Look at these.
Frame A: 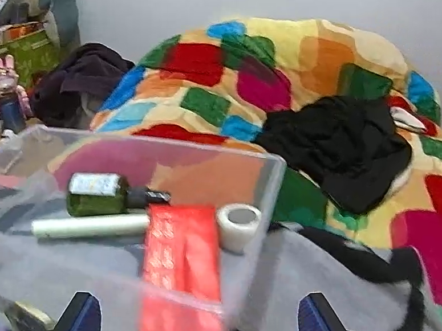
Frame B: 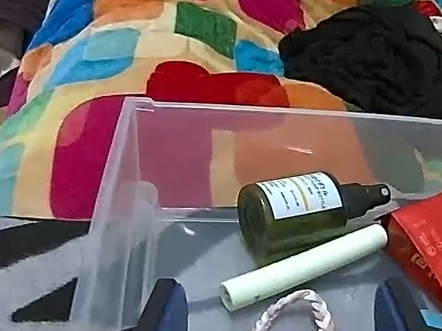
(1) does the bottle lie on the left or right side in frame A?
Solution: Left
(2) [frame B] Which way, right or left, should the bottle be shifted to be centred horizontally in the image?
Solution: Left
